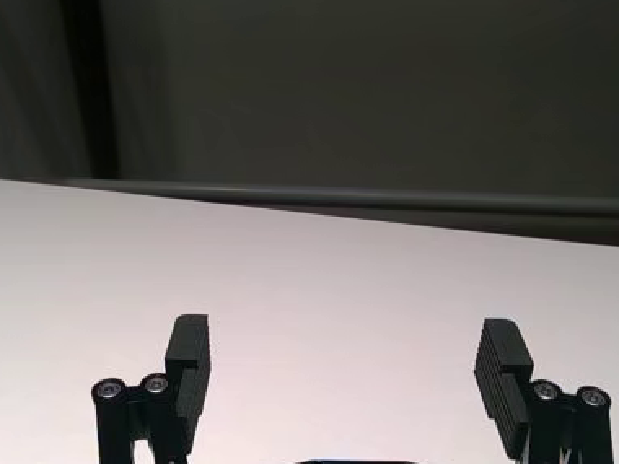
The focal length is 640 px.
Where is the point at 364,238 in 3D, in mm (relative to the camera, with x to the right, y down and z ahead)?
(37, 5, 443)

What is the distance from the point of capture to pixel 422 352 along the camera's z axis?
1.106 ft

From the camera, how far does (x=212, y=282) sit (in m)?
0.396

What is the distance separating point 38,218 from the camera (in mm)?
468

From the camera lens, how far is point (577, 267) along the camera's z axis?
0.408 meters

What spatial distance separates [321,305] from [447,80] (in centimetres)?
59.4

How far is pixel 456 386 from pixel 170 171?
0.768 meters

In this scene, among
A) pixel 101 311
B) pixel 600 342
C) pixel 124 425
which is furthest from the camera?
pixel 101 311

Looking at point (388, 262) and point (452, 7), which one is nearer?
point (388, 262)

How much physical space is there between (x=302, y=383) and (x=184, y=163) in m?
0.726

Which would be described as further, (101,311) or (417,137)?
(417,137)

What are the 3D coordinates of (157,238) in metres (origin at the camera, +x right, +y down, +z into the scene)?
(-0.106, 0.005, 0.444)

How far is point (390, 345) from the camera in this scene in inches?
13.43

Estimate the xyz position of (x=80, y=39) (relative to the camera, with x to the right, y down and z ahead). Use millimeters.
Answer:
(-336, -281, 944)

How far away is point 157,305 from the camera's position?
0.375 meters

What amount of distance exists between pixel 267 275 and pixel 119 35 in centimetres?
65.1

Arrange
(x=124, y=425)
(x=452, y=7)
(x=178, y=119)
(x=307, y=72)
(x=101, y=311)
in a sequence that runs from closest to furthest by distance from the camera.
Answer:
(x=124, y=425) < (x=101, y=311) < (x=452, y=7) < (x=307, y=72) < (x=178, y=119)

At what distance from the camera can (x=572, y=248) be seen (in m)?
0.430

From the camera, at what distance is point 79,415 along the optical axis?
296 mm

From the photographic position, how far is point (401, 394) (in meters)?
0.308

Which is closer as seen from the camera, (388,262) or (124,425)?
(124,425)

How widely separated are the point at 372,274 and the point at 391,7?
1.799ft

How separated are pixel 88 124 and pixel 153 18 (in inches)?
8.40
